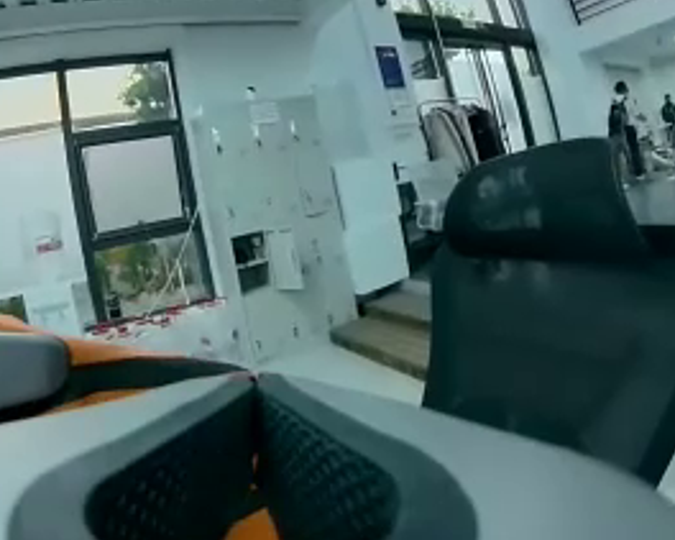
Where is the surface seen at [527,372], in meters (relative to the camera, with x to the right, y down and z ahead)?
(0.293, 0.162, 0.592)

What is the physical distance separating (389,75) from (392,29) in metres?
0.570

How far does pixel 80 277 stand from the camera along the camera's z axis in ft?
8.537

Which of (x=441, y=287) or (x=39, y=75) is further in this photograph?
(x=39, y=75)

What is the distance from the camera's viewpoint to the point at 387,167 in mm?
3036

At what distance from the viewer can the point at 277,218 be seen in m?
2.639

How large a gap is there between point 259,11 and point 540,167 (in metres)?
3.143

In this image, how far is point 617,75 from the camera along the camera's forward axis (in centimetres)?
461.6

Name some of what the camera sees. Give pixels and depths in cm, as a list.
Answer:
- backrest [581,282]: 53.0 cm

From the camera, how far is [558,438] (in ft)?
1.738

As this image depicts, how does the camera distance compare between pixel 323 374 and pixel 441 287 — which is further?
pixel 323 374

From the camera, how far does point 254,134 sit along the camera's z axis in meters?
2.502

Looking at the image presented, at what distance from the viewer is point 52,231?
2.021 metres

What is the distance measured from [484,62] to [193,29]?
365.3cm

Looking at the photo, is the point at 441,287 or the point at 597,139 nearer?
the point at 597,139

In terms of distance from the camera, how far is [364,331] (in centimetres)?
276.7

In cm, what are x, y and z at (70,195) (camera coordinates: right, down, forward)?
(-205.3, -51.1, 250.4)

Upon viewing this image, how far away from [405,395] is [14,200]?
3.022 m
